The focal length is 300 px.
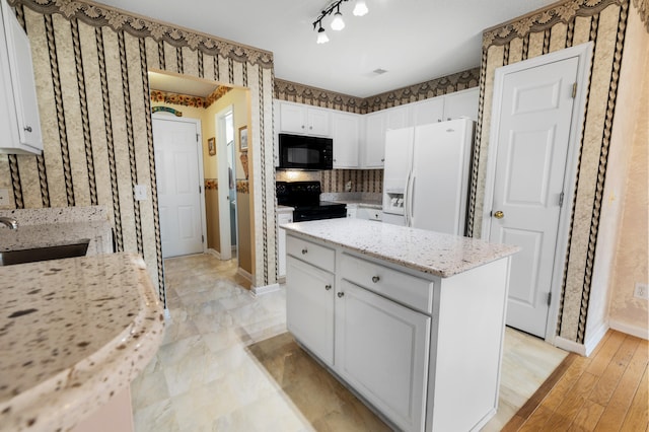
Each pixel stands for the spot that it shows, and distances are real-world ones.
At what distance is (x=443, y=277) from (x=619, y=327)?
8.12ft

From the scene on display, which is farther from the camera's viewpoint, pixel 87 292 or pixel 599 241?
pixel 599 241

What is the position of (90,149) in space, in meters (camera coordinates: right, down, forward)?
(-1.75, -0.50, 2.23)

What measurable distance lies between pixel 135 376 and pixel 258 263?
9.61 feet

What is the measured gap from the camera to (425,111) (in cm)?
367

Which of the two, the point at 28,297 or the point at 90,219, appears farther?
the point at 90,219

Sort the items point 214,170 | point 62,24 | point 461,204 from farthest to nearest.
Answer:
point 214,170
point 461,204
point 62,24

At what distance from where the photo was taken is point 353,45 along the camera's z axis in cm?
274

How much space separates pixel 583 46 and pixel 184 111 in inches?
180

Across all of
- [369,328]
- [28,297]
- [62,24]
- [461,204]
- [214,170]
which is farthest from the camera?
[214,170]

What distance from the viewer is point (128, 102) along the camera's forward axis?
92.1 inches

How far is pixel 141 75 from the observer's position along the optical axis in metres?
2.37

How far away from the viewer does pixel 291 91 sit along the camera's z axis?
397 centimetres

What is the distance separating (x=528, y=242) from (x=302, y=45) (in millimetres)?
2581

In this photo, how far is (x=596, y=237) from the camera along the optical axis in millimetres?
2029

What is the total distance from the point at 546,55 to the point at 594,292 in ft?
5.75

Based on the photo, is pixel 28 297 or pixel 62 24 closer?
pixel 28 297

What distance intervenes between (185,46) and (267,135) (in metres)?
1.01

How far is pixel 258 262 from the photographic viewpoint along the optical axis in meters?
3.17

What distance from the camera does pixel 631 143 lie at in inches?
91.9

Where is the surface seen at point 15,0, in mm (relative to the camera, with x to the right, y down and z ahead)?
(-1980, -1382, 1910)

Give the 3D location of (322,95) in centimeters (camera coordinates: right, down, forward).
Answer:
(-2, -171, 425)

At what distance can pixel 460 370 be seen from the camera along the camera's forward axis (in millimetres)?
1324
